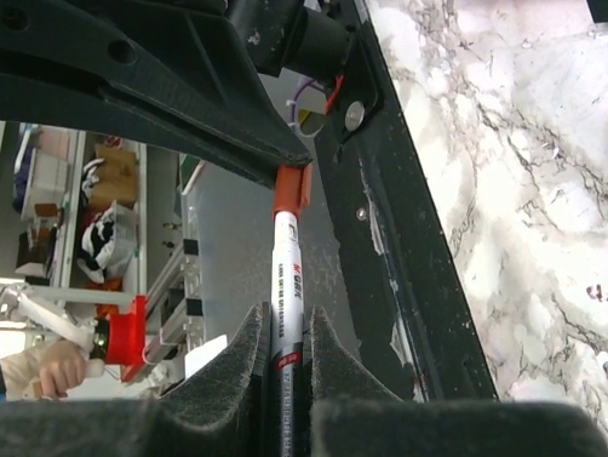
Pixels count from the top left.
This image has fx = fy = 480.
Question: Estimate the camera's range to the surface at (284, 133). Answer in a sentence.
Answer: The distance from the camera to the surface at (284, 133) is 20.3 cm.

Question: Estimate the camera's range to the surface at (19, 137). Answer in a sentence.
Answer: The distance from the camera to the surface at (19, 137) is 234.7 cm.

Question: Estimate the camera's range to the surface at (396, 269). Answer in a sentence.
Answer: The distance from the camera to the surface at (396, 269) is 39.9 cm.

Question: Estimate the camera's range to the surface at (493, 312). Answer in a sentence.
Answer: The distance from the camera to the surface at (493, 312) is 31.1 cm.

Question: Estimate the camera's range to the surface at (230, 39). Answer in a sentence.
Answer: The distance from the camera to the surface at (230, 39) is 21.4 cm.

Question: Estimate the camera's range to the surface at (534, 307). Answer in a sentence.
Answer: The distance from the camera to the surface at (534, 307) is 28.5 cm.

